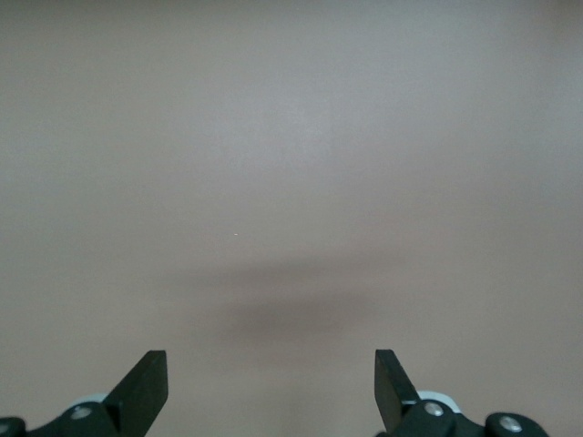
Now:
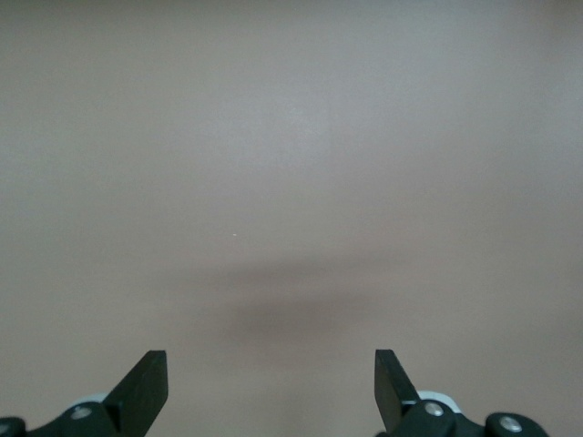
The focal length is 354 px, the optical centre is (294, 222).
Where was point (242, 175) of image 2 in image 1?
[244, 174]
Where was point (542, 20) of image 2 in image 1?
[543, 21]
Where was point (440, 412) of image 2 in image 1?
on the gripper
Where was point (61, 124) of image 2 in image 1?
[62, 123]
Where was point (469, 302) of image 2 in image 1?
[469, 302]
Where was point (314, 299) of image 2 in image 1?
[315, 299]
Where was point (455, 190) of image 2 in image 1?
[455, 191]
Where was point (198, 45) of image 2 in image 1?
[199, 44]
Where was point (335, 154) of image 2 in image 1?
[337, 154]
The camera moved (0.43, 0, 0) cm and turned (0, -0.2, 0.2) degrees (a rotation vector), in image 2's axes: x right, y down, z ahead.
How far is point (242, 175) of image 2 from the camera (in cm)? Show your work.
In image 1: (244, 174)
Lens distortion: small
With the camera's turn undone = (244, 174) rotated by (0, 0.2, -0.2) degrees = (245, 174)
Parallax in x = 245 - 242 = 3 px, too small to triangulate
Estimated depth ≈ 58.2 cm
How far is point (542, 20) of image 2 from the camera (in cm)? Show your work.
In image 1: (543, 21)
Lens distortion: small
With the camera's turn undone = (543, 21) rotated by (0, 0.2, -0.2) degrees = (544, 20)
Parallax in x = 544 - 542 = 2 px, too small to triangulate
Estimated depth ≈ 55.9 cm
